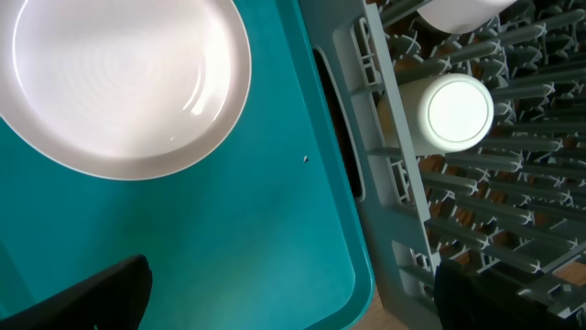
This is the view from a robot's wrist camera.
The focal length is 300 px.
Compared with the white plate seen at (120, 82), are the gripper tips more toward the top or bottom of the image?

The gripper tips are nearer the bottom of the image than the white plate seen at (120, 82).

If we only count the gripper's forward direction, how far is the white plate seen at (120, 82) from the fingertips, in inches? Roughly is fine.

7 in ahead.

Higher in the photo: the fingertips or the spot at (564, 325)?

The fingertips are higher in the photo.

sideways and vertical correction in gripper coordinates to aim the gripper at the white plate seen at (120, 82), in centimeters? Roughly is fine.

Move the gripper 14 cm to the left and 3 cm up.

